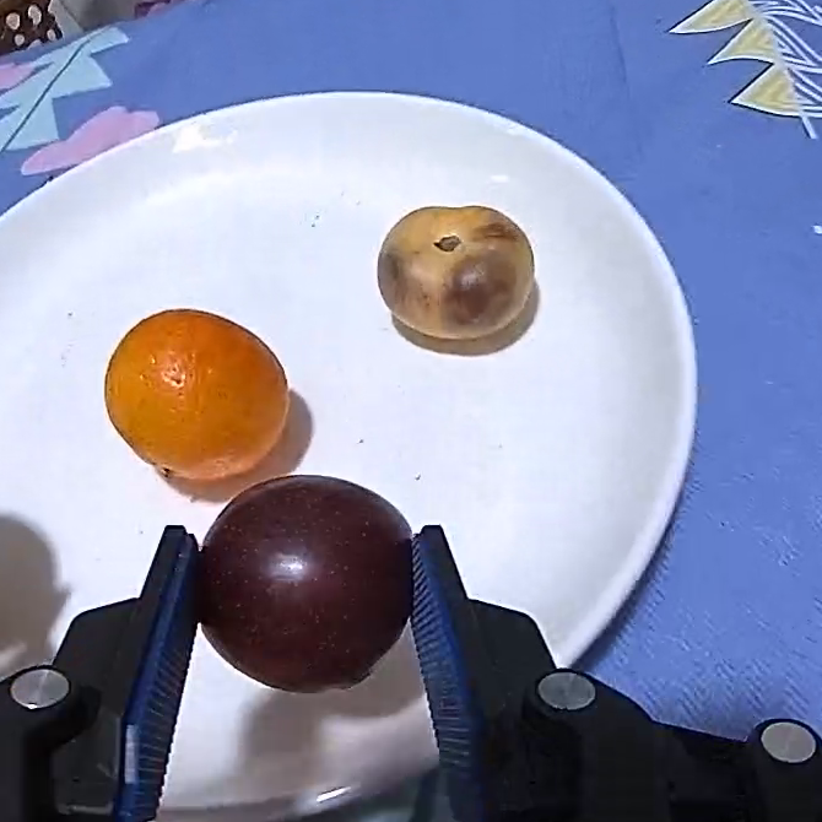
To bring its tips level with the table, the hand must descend 0.06 meters.
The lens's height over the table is 0.18 meters.
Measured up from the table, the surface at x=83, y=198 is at 0.03 meters.
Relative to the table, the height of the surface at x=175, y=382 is 0.05 meters.
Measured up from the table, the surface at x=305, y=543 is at 0.08 meters.
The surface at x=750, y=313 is 0.00 meters above the table.
